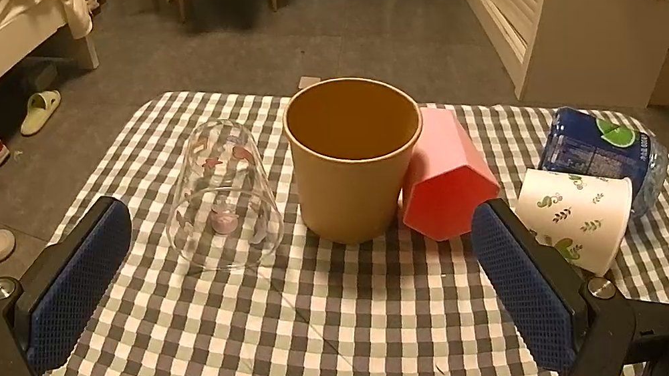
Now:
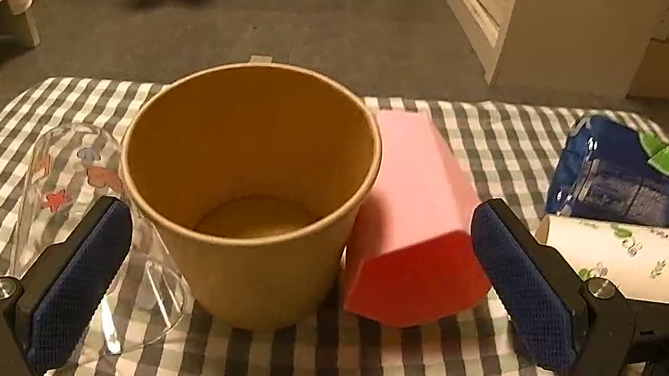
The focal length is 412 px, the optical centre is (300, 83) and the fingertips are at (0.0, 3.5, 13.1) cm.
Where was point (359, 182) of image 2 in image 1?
[408, 139]
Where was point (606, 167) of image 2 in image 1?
[568, 141]
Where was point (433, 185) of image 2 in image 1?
[453, 149]
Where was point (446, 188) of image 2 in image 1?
[460, 149]
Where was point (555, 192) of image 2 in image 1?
[541, 163]
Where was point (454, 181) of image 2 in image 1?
[466, 147]
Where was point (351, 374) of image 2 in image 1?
[408, 267]
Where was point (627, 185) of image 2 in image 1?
[585, 153]
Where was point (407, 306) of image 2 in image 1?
[441, 222]
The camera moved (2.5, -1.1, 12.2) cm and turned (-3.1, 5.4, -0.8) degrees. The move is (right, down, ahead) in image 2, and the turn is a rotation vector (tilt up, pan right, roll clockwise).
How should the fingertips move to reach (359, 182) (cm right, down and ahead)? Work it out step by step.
Match in image 1: (408, 139)
Lens distortion: small
Corrected for the turn = (408, 139) rotated by (3.1, -5.4, 0.8) degrees = (366, 117)
Shift in y = 117 - 182 = -65 px
Pixels from centre = 117 - 83 = 34 px
Depth = (focal length · move down - pixels from centre · move ahead) / shift = (412 · (-1.1) - 34 · 12.2) / (-65) = (-453.2 - 414.8) / (-65) = -868 / (-65) = 13.4 cm
Right of the camera = (x - centre x) · depth / focal length = (359 - 300) · 13.4 / 412 = 1.9 cm
Down from the camera = (y - centre y) · depth / focal length = (182 - 83) · 13.4 / 412 = 3.2 cm
From the fingertips = (right, down, depth) - fingertips = (1.9, 3.2, 13.4) - (0.0, 3.5, 13.1) = (1.9, -0.3, 0.3) cm
Between the fingers? yes
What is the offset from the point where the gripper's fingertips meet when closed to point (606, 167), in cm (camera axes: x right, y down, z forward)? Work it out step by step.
Match in image 1: (568, 141)
Lens distortion: too large to triangulate
Estimated depth ≈ 16.1 cm
Right of the camera ≈ 15.3 cm
Down from the camera ≈ 4.2 cm
From the fingertips = (right, down, depth) - fingertips = (15.3, 4.2, 16.1) - (0.0, 3.5, 13.1) = (15.3, 0.7, 3.0) cm
Between the fingers? no
